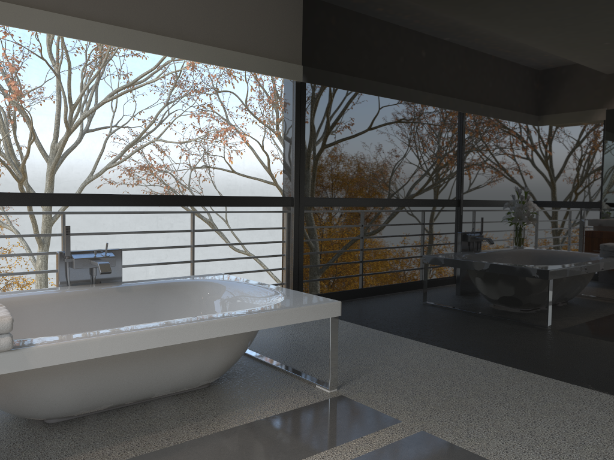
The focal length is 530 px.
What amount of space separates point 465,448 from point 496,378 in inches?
39.9

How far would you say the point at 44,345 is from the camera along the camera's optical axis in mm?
2011

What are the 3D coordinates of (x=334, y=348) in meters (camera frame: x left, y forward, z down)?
(-0.15, 2.95, 0.69)

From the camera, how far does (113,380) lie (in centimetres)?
246

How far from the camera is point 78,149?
543 centimetres

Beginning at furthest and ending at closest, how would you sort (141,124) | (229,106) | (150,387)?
(229,106) > (141,124) > (150,387)

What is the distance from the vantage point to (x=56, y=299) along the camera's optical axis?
122 inches

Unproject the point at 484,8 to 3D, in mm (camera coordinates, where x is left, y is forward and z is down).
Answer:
(-1182, 3536, -1442)

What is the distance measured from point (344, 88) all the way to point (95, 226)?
9.38 ft

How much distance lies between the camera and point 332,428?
8.15ft

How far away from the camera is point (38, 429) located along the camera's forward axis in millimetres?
2425

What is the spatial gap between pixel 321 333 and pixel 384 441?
6.18 feet

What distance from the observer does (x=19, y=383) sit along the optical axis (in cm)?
224

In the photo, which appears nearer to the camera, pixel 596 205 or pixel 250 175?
pixel 596 205

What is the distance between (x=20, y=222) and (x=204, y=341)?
3.28 m

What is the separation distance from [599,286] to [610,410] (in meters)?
0.67

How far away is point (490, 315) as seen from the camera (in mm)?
3548

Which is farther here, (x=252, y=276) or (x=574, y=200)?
(x=252, y=276)

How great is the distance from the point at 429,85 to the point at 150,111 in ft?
11.0

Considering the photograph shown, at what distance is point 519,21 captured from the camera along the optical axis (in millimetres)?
3349

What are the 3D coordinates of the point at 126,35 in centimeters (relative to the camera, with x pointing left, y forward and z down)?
(136, 400, -143)

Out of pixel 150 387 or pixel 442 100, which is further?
pixel 442 100

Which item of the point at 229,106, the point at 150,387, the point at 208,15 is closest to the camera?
the point at 150,387
